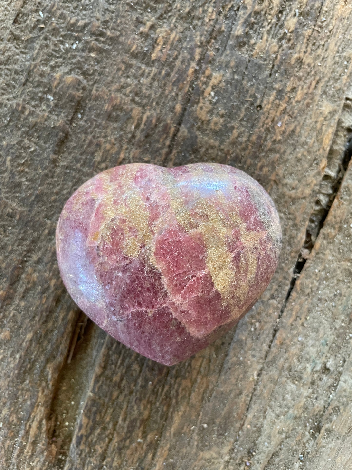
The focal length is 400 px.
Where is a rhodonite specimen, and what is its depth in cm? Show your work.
Position in the image: (167, 253)
Endpoints: (60, 266), (280, 240)
Apparent span = sqrt((280 - 60)**2 + (266 - 240)**2) = 222 px
Actual span ~ 6.9 cm
Distance = focal length * actual span / apparent span = 400 * 6.9 / 222 = 12.4 cm
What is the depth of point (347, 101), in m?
0.170
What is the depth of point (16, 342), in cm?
16.7
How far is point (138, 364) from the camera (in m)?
0.165
